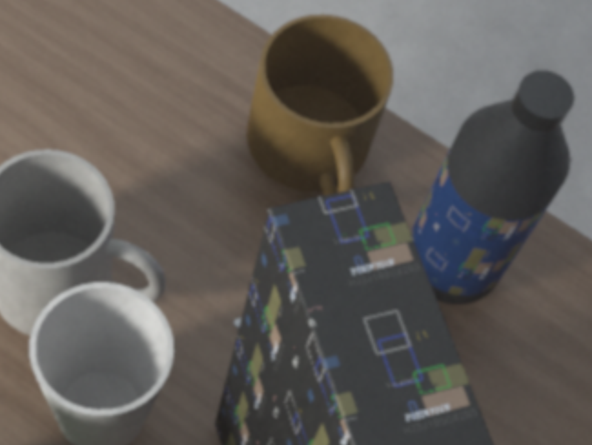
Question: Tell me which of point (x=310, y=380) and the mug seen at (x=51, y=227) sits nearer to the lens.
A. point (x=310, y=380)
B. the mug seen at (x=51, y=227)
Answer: A

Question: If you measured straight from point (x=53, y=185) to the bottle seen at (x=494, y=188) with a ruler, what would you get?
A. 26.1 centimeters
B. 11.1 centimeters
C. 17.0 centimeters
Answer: A

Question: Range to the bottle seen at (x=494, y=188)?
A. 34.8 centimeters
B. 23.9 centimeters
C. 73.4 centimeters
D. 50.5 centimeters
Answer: C

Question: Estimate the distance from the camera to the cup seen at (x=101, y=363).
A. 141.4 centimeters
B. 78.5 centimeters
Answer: B

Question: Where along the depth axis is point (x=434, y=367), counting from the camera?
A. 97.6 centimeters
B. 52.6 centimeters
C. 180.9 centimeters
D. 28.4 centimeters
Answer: B

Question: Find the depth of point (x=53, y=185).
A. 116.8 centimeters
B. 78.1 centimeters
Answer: B

